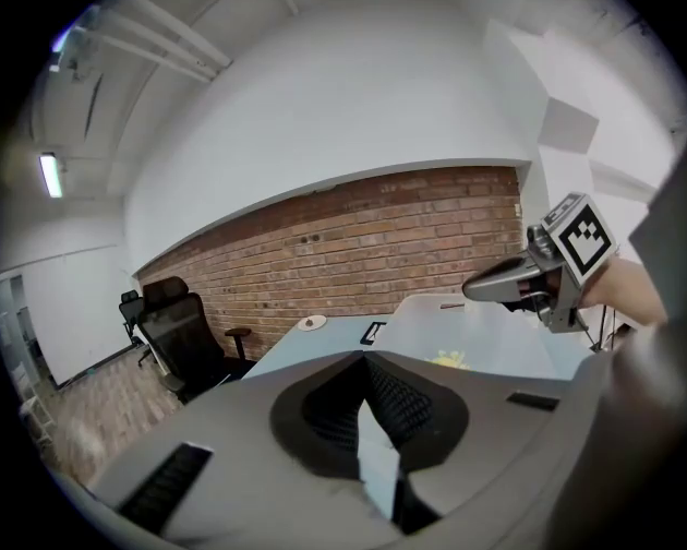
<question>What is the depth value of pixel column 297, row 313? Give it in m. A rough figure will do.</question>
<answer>0.95</answer>
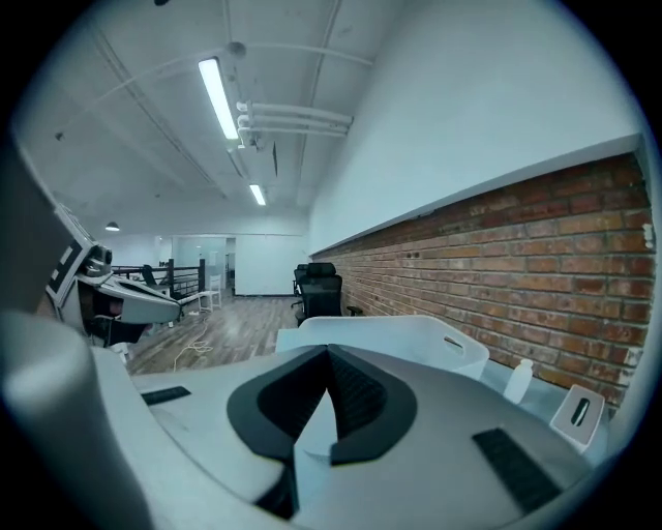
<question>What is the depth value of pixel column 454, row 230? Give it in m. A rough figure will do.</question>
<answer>0.61</answer>
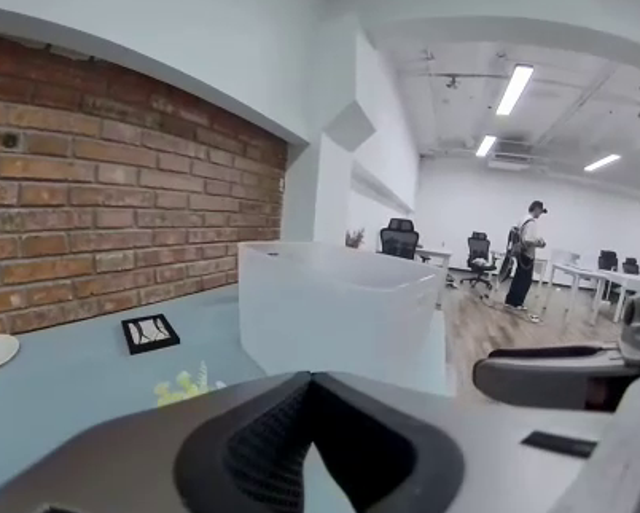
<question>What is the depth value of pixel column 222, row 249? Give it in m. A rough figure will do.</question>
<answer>0.86</answer>
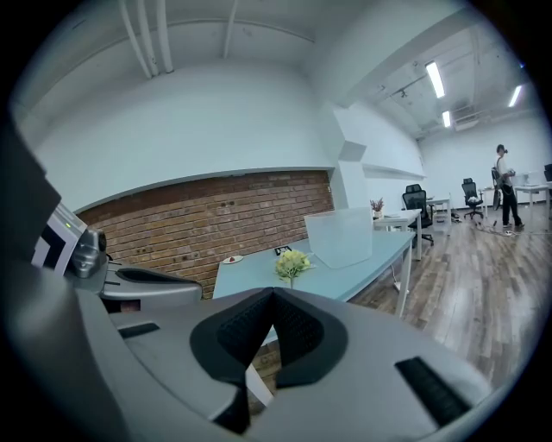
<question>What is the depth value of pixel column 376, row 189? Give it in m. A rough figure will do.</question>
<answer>1.71</answer>
